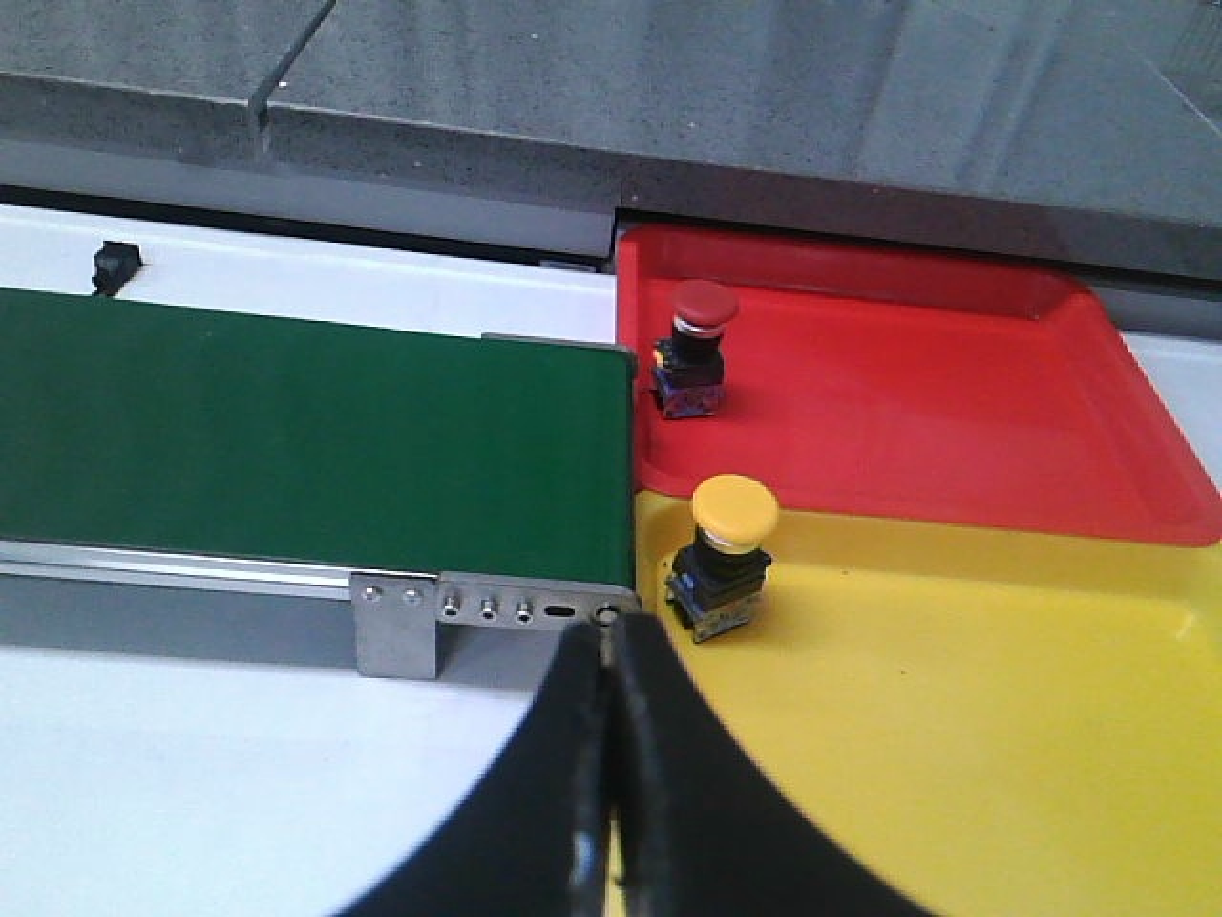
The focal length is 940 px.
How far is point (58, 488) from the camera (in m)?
0.37
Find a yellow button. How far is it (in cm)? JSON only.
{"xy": [736, 511], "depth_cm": 39.5}
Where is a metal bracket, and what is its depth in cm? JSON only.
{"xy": [401, 610], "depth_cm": 37.3}
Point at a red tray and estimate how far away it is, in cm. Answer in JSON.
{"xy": [905, 383], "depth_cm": 59.3}
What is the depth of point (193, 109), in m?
0.57
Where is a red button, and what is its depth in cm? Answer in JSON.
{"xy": [707, 304], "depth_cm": 50.2}
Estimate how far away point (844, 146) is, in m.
0.62
